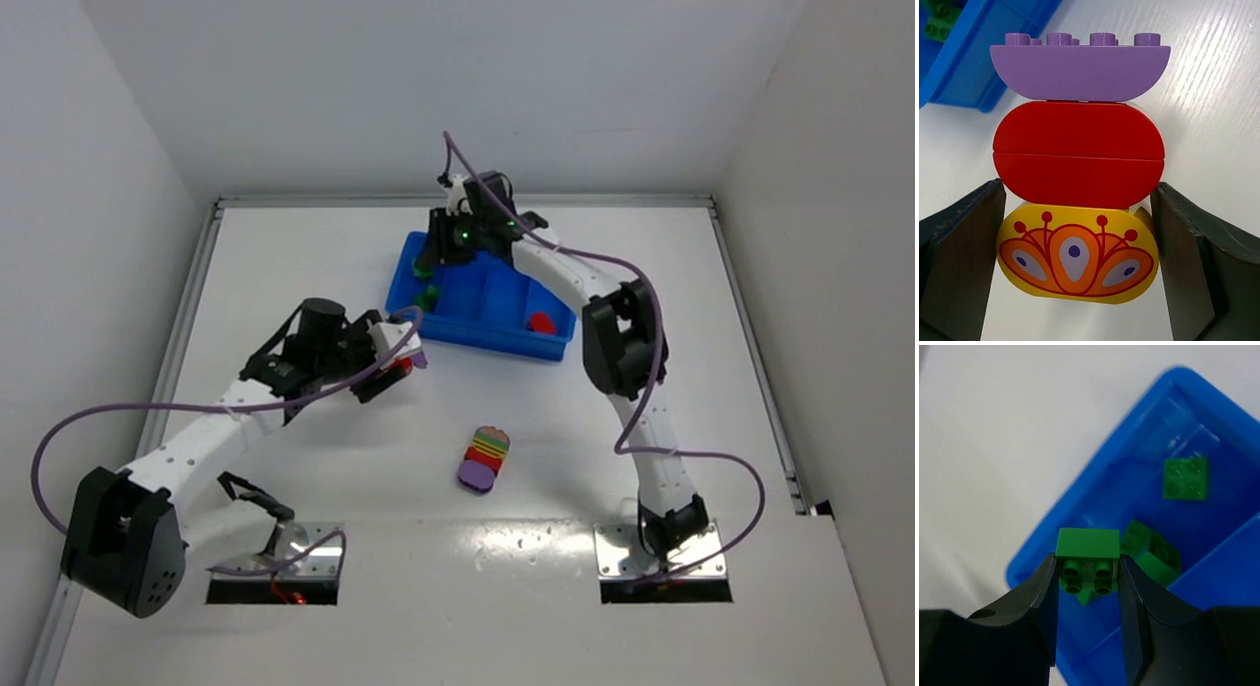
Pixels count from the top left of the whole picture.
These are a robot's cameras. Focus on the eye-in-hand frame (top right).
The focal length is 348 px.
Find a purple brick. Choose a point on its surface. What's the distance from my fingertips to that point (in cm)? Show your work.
Where the fingertips would meet: pixel (1077, 189), depth ≈ 14.9 cm
Purple brick: pixel (1079, 70), depth ≈ 11.7 cm
Ahead = object depth - fingertip depth = 11.7 - 14.9 = -3.2 cm
Right of the fingertips ≈ 0.2 cm
Down from the fingertips ≈ -4.4 cm
Distance = √(ahead² + right² + down²) = √((-3.2)² + 0.2² + (-4.4)²) = 5.4 cm
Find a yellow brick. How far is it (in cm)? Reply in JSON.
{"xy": [1077, 256], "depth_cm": 12.7}
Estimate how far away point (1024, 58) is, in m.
0.119
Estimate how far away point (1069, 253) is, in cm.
12.8
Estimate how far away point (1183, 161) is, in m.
0.251
